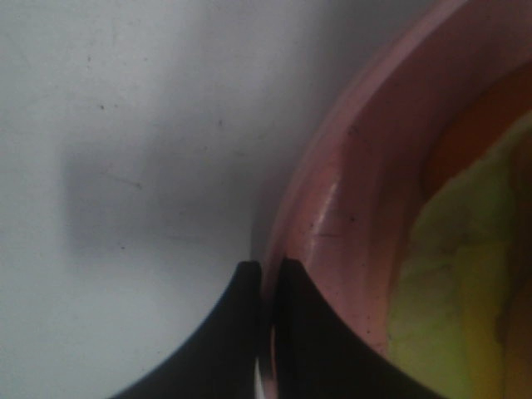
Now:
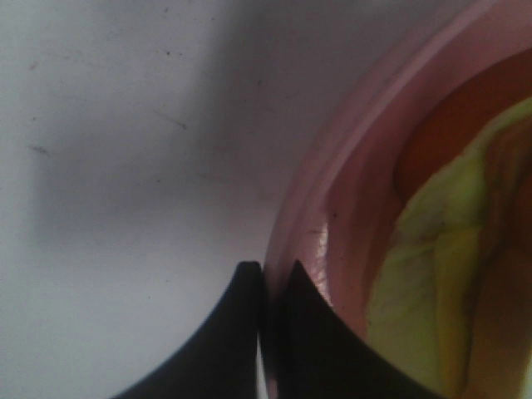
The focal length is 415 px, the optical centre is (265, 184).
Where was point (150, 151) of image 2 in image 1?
[98, 221]
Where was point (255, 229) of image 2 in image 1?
hidden
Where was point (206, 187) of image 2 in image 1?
[173, 252]
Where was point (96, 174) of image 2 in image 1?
[45, 251]
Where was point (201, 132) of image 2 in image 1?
[151, 193]
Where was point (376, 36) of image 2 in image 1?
[360, 41]
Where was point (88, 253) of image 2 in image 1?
[61, 330]
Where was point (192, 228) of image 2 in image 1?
[168, 297]
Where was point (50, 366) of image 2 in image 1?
out of view
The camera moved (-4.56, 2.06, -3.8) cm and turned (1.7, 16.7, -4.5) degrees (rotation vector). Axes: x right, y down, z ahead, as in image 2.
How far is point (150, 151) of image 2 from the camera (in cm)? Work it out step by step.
Match in image 1: (98, 221)
Lens distortion: small
With the camera's turn undone = (98, 221) rotated by (-1.7, -16.7, 4.5) degrees = (-71, 221)
Shift in x = -71 - 150 = -221 px
Pixels from centre = -71 - 265 = -336 px
Depth = (focal length * move right - pixels from centre * move ahead) / shift = (415 * (-4.56) - (-336) * (-3.8)) / (-221) = (-1892.4 - 1276.8) / (-221) = -3169.2 / (-221) = 14.3 cm
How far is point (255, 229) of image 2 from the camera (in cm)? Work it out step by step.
Match in image 1: hidden, so can't triangulate
Depth by eye: about 17.1 cm
